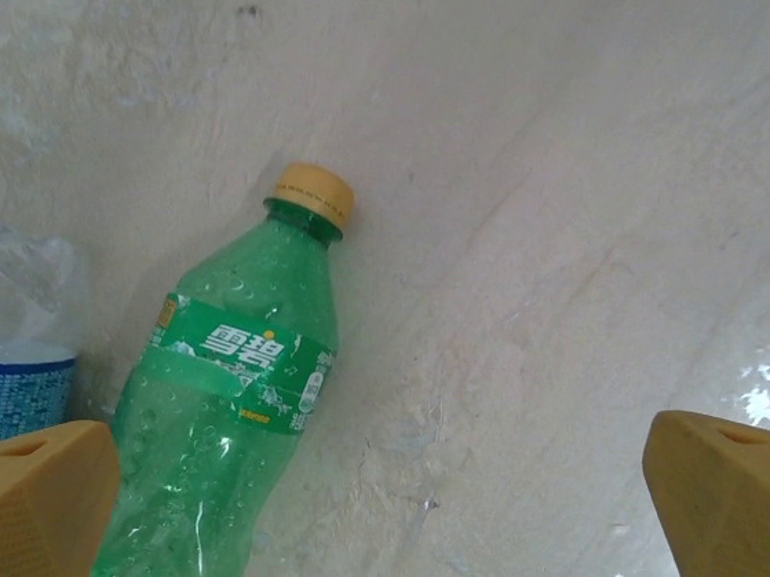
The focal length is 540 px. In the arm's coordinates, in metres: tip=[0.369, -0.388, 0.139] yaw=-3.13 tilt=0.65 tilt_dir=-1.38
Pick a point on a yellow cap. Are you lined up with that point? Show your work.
Yellow cap: pixel (307, 185)
Where the gripper would land if lowered straight down: (416, 388)
Offset right in the image ≈ -0.036 m
Offset up in the image ≈ 0.072 m
Image right, in the arm's axes = (cos(yaw), sin(yaw)) = (cos(-3.13), sin(-3.13)) = (-1.000, -0.012)
Image up, in the arm's axes = (-sin(yaw), cos(yaw)) = (0.012, -1.000)
Move = offset right × image right + offset up × image up = -0.036 × (-1.000, -0.012) + 0.072 × (0.012, -1.000) = (0.037, -0.072) m
Goal = tip + move = (0.369, -0.388) + (0.037, -0.072) = (0.406, -0.460) m
Length of the move = √(0.037² + (-0.072)²) = 0.081 m
Lined up (within 0.02 m)? 0.081 ≥ 0.02, so no
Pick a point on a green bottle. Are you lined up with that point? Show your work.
Green bottle: pixel (218, 397)
Where the gripper would land if lowered straight down: (416, 388)
Offset right in the image ≈ -0.055 m
Offset up in the image ≈ 0.001 m
Image right, in the arm's axes = (cos(yaw), sin(yaw)) = (cos(-3.13), sin(-3.13)) = (-1.000, -0.012)
Image up, in the arm's axes = (-sin(yaw), cos(yaw)) = (0.012, -1.000)
Move = offset right × image right + offset up × image up = -0.055 × (-1.000, -0.012) + 0.001 × (0.012, -1.000) = (0.055, 0.000) m
Goal = tip + move = (0.369, -0.388) + (0.055, 0.000) = (0.424, -0.388) m
Length of the move = √(0.055² + 0.000²) = 0.055 m
Lined up (within 0.02 m)? 0.055 ≥ 0.02, so no
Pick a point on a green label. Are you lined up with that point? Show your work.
Green label: pixel (280, 366)
Where the gripper would land if lowered straight down: (416, 388)
Offset right in the image ≈ -0.039 m
Offset up in the image ≈ 0.009 m
Image right, in the arm's axes = (cos(yaw), sin(yaw)) = (cos(-3.13), sin(-3.13)) = (-1.000, -0.012)
Image up, in the arm's axes = (-sin(yaw), cos(yaw)) = (0.012, -1.000)
Move = offset right × image right + offset up × image up = -0.039 × (-1.000, -0.012) + 0.009 × (0.012, -1.000) = (0.039, -0.009) m
Goal = tip + move = (0.369, -0.388) + (0.039, -0.009) = (0.408, -0.397) m
Length of the move = √(0.039² + (-0.009)²) = 0.040 m
Lined up (within 0.02 m)? 0.040 ≥ 0.02, so no
